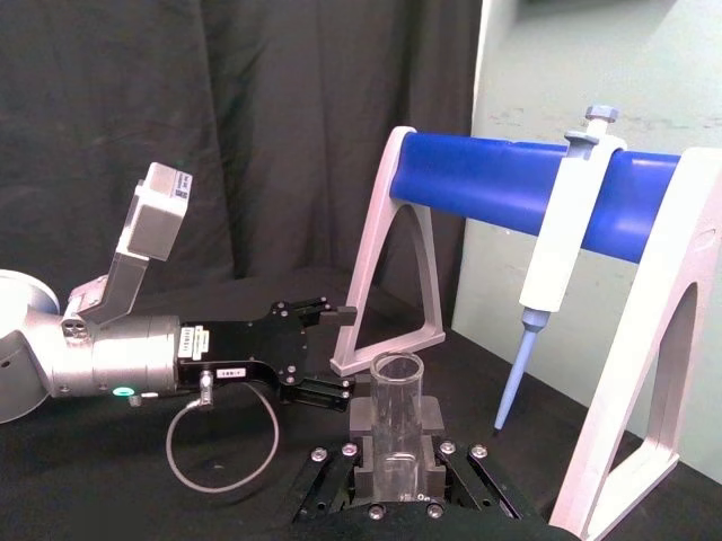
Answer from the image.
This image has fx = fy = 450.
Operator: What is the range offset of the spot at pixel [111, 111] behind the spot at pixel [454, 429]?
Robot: Around 16.9 cm, I think.
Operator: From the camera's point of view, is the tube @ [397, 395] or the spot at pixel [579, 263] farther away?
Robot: Probably the spot at pixel [579, 263].
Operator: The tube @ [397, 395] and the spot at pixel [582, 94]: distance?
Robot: Roughly 74.0 cm in a straight line.
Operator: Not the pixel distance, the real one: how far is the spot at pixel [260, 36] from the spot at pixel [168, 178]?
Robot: Around 53.6 cm.
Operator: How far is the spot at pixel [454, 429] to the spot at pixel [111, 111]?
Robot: roughly 60.7 cm
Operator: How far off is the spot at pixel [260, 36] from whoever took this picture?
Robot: Close to 68.5 cm.
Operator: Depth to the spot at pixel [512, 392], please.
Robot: Around 33.0 cm.
